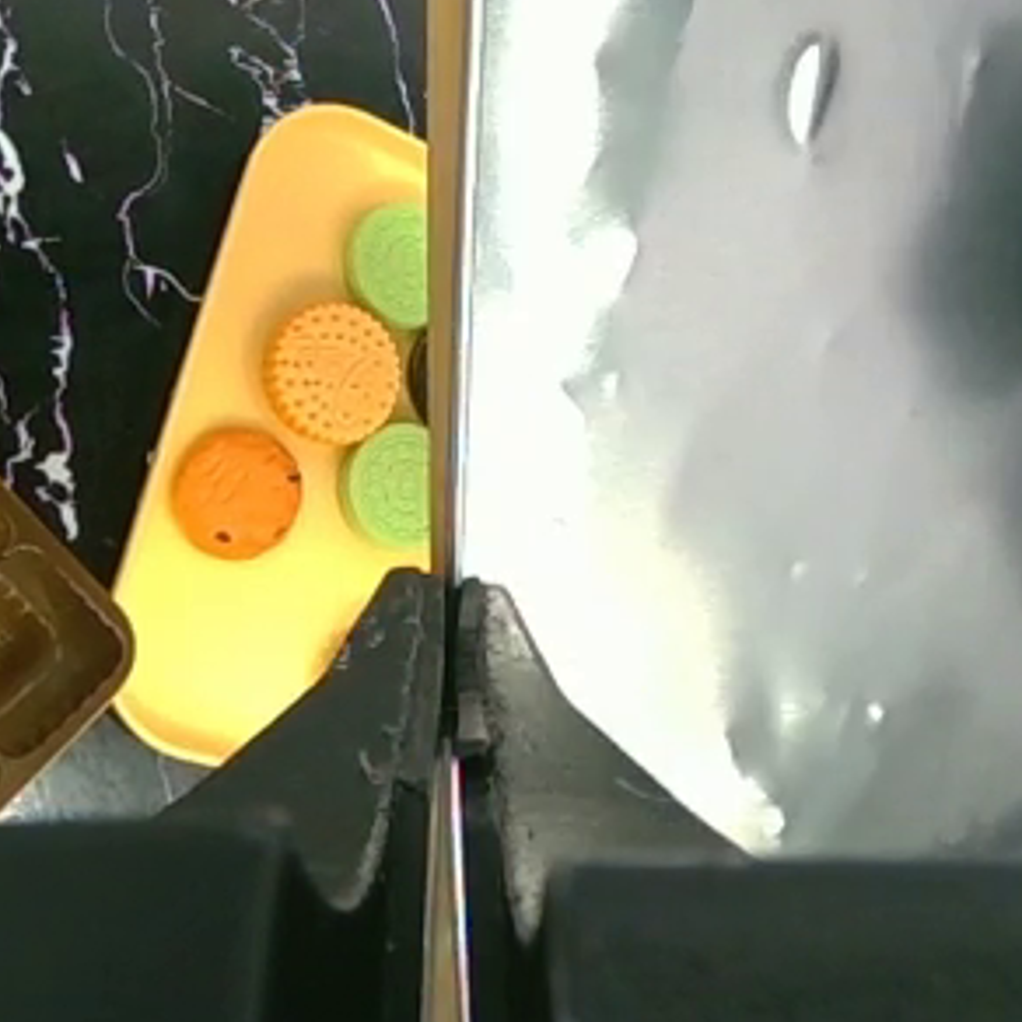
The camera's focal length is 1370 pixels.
> With the yellow tray at 236,635 as the goal, is the required motion of the lid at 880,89 to the left or to the right in the image?
left
> Given a 3 cm finger opening, is the orange cookie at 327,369 too wide?
Yes.
> Relative to the lid, is the yellow tray at 236,635 up or down in the image?
down
> Is the lid positioned nearer to the camera than the orange cookie, or farther away from it? Answer with closer or farther.
closer
> In image coordinates, is the orange cookie located right or left of the lid?
left
> Toward the yellow tray at 236,635: does the lid go closer to the camera or farther from the camera?
farther
> In this photo, which way must the yellow tray at 236,635 travel vertically to reach the orange cookie: up or down?
up
